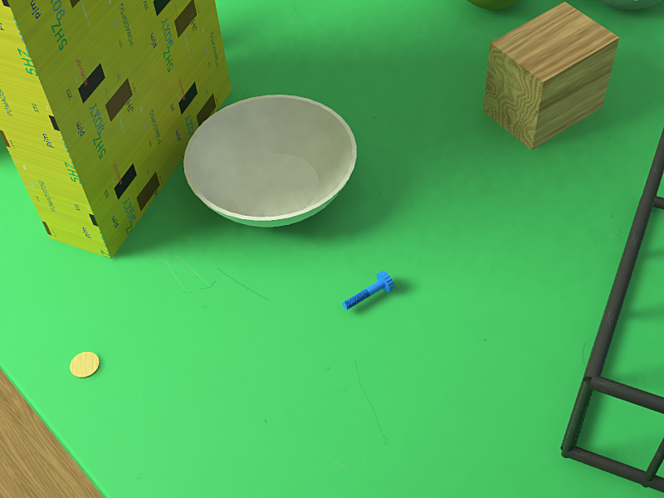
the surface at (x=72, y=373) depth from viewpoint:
56.9 centimeters
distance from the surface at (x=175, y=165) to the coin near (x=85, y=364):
17.3 centimeters
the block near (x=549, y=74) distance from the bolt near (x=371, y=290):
19.4 centimeters
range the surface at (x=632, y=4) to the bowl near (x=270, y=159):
32.6 centimeters
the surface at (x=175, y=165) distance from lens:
67.4 centimeters
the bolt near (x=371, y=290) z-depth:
58.7 centimeters
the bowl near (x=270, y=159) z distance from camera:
67.2 centimeters
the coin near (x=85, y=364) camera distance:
57.3 centimeters
